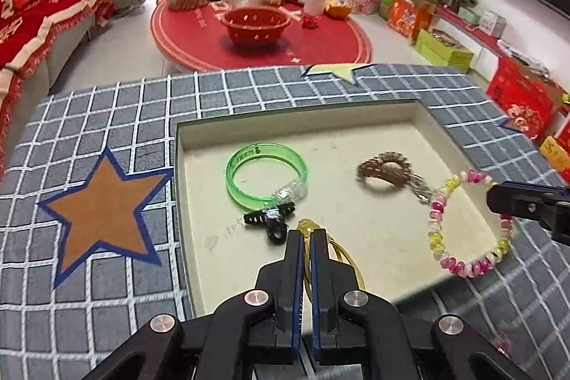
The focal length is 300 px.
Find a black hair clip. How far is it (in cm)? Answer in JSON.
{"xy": [270, 217], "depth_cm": 24.0}
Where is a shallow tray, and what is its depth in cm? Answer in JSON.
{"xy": [377, 222], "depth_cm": 26.6}
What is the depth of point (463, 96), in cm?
46.9
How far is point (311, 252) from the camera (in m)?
0.106
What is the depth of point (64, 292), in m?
0.171
